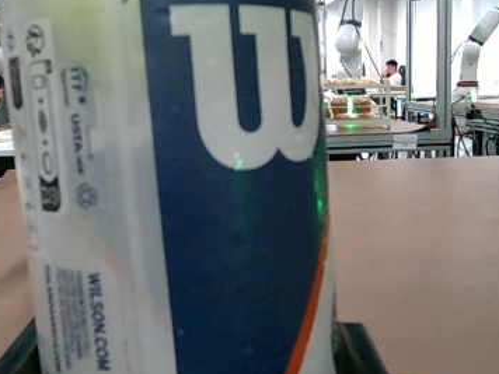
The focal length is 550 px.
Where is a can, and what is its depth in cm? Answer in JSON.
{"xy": [159, 17], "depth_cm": 9.4}
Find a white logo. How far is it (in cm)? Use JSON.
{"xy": [238, 147], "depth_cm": 10.1}
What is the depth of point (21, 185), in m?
0.112
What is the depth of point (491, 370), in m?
0.335
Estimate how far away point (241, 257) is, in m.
0.102
